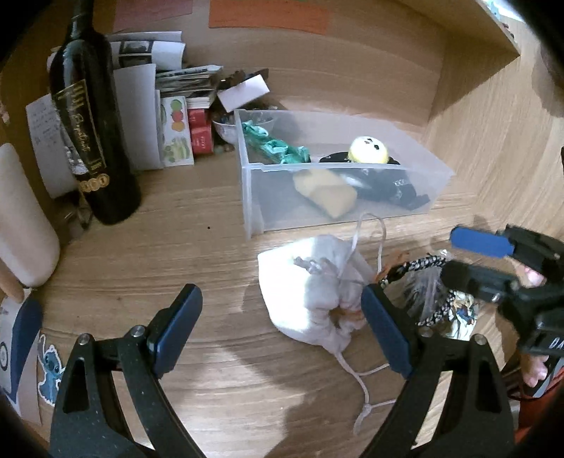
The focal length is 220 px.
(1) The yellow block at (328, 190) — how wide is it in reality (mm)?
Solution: about 32 mm
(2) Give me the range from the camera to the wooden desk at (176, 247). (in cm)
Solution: about 17 cm
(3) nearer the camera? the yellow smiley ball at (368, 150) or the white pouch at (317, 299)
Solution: the white pouch
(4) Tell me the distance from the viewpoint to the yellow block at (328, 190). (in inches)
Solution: about 7 in
